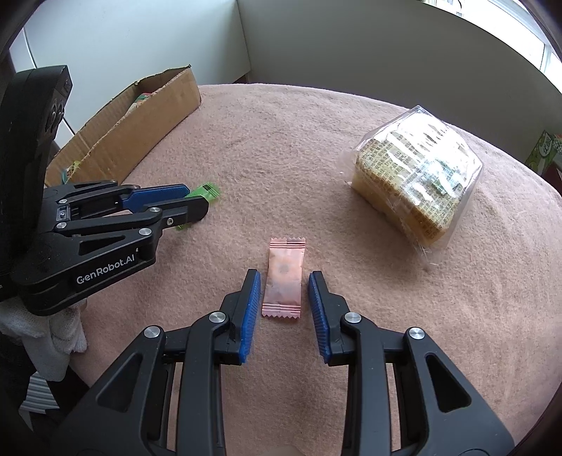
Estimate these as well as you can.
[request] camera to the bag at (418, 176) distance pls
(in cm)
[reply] 11.5 centimeters
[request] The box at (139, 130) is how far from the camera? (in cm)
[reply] 19.0 centimeters
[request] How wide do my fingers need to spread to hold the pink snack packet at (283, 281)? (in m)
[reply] 0.020 meters
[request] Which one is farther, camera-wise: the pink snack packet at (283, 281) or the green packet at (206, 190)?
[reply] the green packet
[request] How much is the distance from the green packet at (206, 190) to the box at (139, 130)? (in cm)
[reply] 13.0 centimeters
